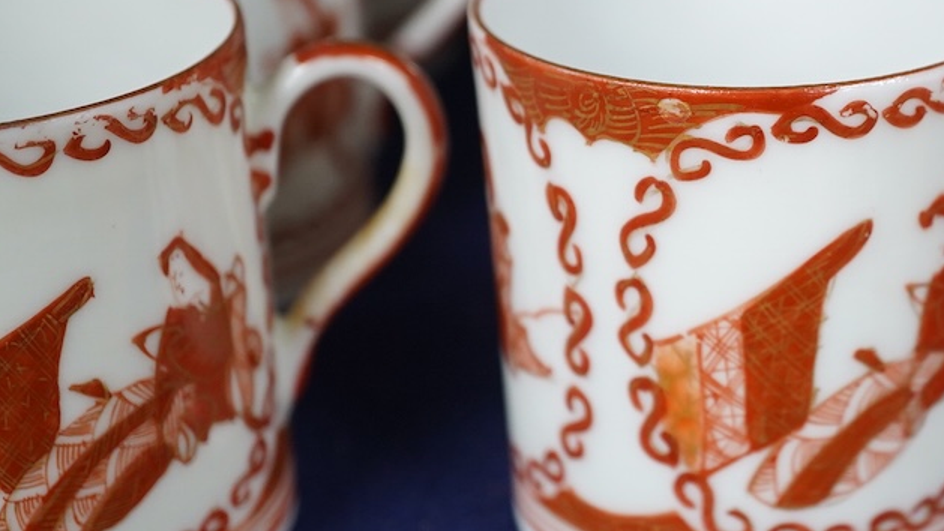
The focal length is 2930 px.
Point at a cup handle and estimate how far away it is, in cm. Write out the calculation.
Location: (381, 219)
Endpoints: (287, 419), (374, 47)
Span in pixels = sqrt((374 - 287)^2 + (419 - 47)^2) = 382 px
Real span ≈ 4.2 cm
Depth = focal length * real span / span in pixels = 2930 * 4.2 / 382 = 32.2 cm
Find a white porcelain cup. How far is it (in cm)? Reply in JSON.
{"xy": [769, 252], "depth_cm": 29.3}
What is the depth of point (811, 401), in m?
0.30
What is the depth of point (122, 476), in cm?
30.1
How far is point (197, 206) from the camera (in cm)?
30.1
